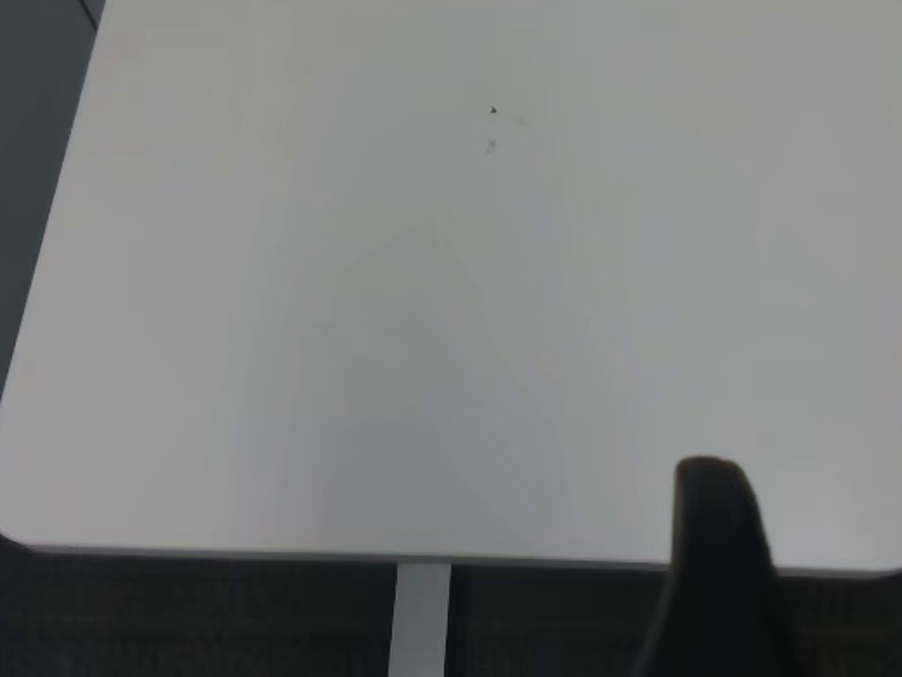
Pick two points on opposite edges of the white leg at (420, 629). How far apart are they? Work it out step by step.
True span: about 6.2 cm
Opposite edges: (393, 628), (446, 631)
Span in pixels = sqrt((446 - 393)^2 + (631 - 628)^2) = 53 px
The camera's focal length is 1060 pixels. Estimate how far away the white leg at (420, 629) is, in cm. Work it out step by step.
Distance = focal length * true span / span in pixels = 1060 * 6.2 / 53 = 124.0 cm
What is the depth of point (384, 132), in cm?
54.9
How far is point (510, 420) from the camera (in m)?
0.48
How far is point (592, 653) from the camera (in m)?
1.23
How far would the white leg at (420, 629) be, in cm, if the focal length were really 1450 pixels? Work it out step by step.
Distance = focal length * true span / span in pixels = 1450 * 6.2 / 53 = 169.6 cm
